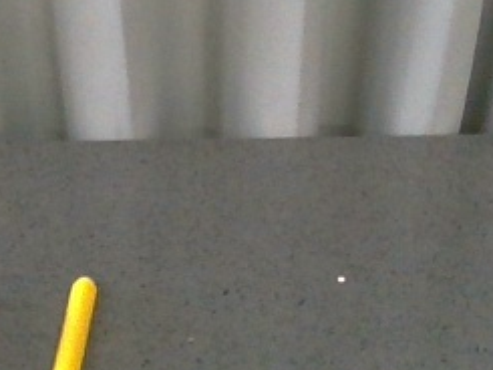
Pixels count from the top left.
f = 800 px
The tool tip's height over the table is 0.287 m.
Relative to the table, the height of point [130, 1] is 0.124 m.
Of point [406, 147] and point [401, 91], point [406, 147] is lower.
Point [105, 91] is 0.042 m above the table.
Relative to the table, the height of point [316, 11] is 0.115 m.
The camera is 0.354 m above the table.
